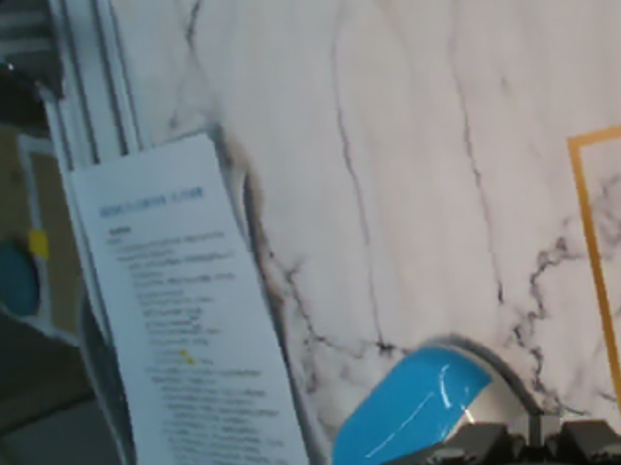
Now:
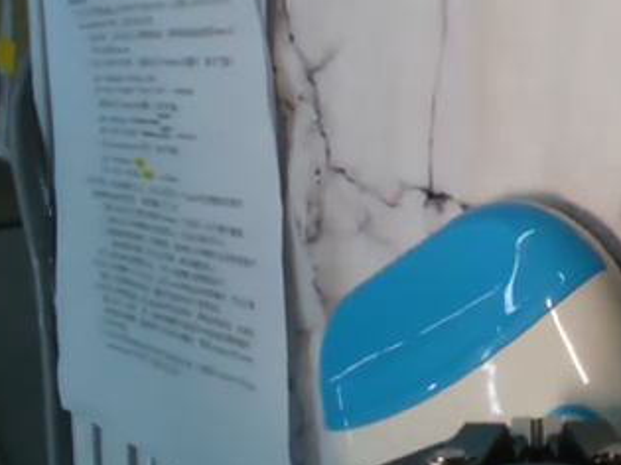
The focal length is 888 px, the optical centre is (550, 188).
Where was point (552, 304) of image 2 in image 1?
[465, 407]
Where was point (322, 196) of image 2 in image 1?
[312, 358]
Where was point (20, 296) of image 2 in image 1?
[96, 460]
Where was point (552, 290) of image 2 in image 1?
[463, 399]
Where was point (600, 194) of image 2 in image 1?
[483, 331]
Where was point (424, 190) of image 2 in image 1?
[378, 344]
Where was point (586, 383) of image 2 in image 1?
hidden
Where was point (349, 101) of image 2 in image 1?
[318, 292]
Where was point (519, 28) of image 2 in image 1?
[412, 234]
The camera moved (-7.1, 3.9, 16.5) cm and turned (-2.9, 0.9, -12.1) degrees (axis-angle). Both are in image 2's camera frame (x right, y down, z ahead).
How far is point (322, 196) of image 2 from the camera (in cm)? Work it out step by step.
Match in image 1: (312, 358)
Lens distortion: small
Without the rotation = (312, 358) rotated by (2.9, -0.9, 12.1) degrees = (273, 258)
Shift in y = 258 − 196 = 62 px
Pixels from centre = 258 − 188 = 70 px
Depth = (focal length × move down − pixels from centre × move ahead) ÷ shift = (888 × 3.9 − 70 × 16.5) ÷ 62 = (3463.2 − 1155) ÷ 62 = 2308.2 ÷ 62 = 37.2 cm
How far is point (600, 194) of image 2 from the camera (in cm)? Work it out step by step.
Match in image 1: (483, 331)
Lens distortion: small
Without the rotation = (483, 331) rotated by (2.9, -0.9, 12.1) degrees = (446, 267)
Shift in x = 446 − 600 = -154 px
Pixels from centre = 446 − 550 = -104 px
Depth = (focal length × move right − pixels from centre × move ahead) ÷ shift = (888 × (-7.1) − (-104) × 16.5) ÷ (-154) = (-6304.8 − (-1716)) ÷ (-154) = -4588.8 ÷ (-154) = 29.8 cm
